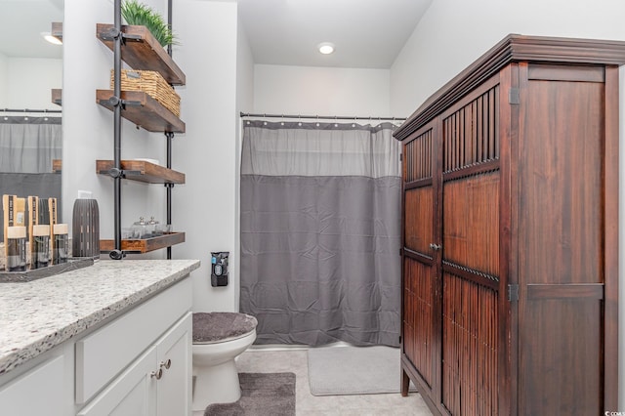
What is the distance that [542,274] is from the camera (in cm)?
105

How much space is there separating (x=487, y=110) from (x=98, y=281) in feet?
4.52

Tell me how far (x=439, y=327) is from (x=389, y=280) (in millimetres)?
1221

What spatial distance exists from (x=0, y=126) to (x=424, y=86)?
2475mm

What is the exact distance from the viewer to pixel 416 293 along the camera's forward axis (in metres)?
1.84

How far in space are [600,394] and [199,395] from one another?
1803 mm

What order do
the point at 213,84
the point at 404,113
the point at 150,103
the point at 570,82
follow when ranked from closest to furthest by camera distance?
the point at 570,82
the point at 150,103
the point at 213,84
the point at 404,113

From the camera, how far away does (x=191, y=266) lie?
4.68ft

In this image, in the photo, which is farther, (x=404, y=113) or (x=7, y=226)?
(x=404, y=113)

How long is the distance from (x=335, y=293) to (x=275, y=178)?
1.04 meters

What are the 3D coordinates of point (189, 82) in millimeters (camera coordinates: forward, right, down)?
(2551, -909, -931)

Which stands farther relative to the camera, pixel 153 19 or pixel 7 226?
pixel 153 19

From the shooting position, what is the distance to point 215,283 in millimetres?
2492

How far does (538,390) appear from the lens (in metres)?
1.05

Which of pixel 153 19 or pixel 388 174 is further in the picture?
pixel 388 174

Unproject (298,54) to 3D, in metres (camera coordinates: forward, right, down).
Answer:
(3.28, -0.14, -1.47)

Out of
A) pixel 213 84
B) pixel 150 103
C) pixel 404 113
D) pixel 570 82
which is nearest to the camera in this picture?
pixel 570 82

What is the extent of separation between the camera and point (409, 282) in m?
1.95

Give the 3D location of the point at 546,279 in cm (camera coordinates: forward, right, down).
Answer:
(105, 71, 22)

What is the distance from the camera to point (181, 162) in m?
2.54

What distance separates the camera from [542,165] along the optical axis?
1051 mm

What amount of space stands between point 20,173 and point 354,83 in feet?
9.90

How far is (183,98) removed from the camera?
8.37ft
